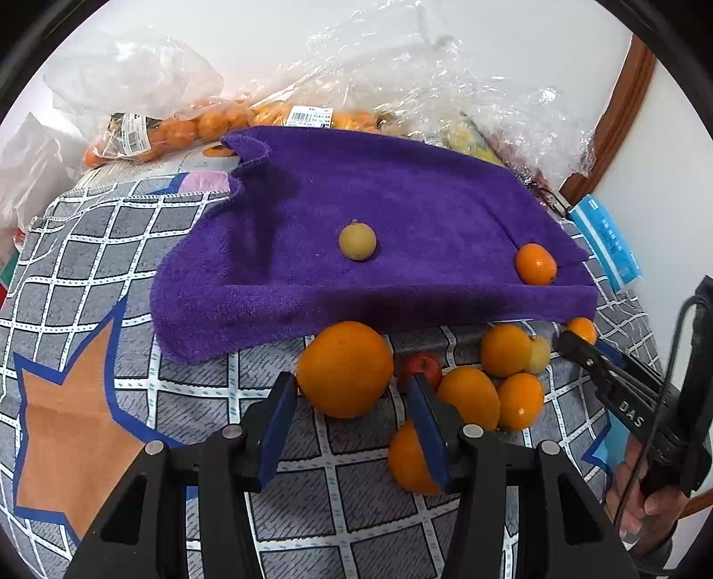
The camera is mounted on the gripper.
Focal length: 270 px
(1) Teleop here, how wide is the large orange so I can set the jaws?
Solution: 0.043m, roughly.
